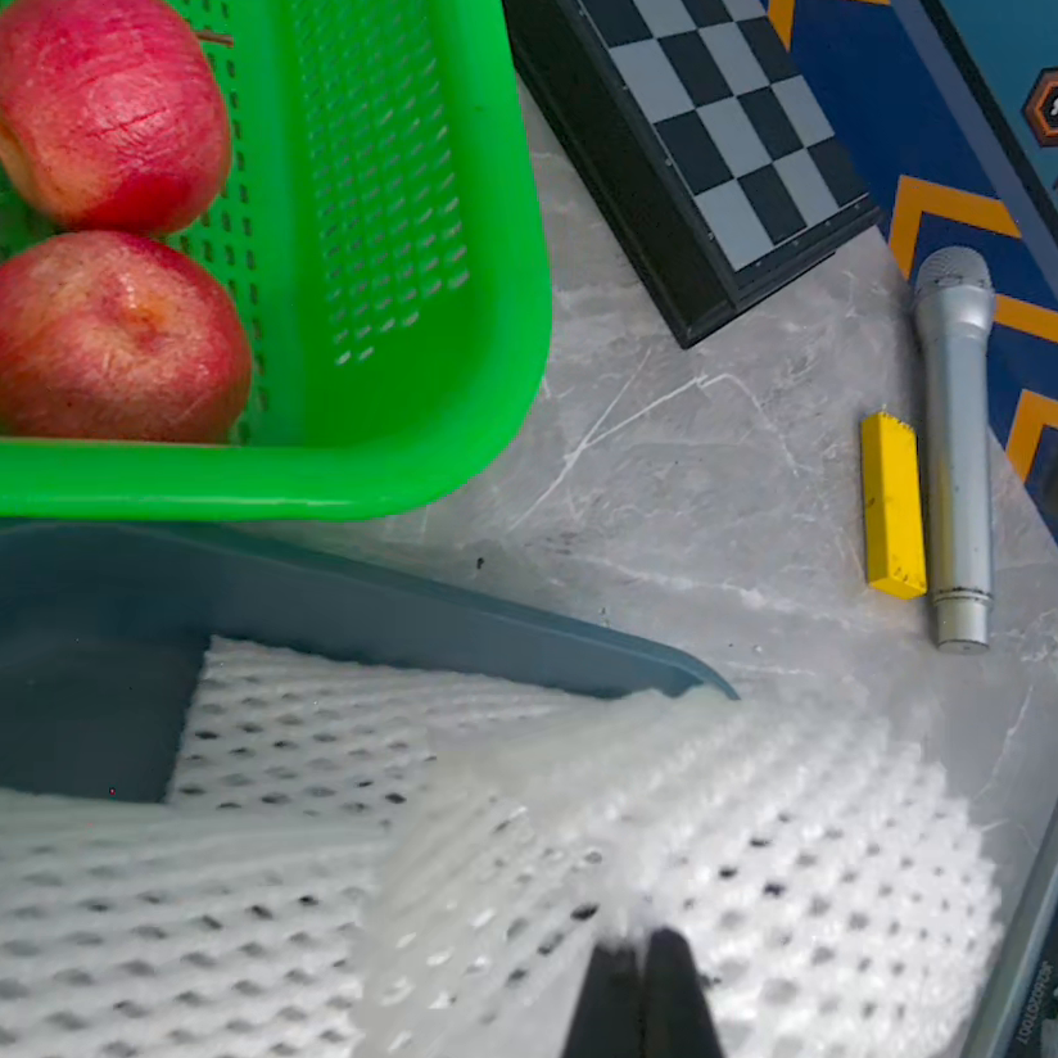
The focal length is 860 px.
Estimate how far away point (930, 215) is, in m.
0.592
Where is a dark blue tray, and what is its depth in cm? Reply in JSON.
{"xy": [0, 656], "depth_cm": 21.0}
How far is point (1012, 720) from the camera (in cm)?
47.8
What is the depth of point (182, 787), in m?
0.222
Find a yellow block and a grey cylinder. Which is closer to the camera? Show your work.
Yellow block: pixel (891, 469), depth ≈ 45.2 cm
Grey cylinder: pixel (950, 288), depth ≈ 50.7 cm
Depths: 45.2 < 50.7
Closer to the camera: yellow block
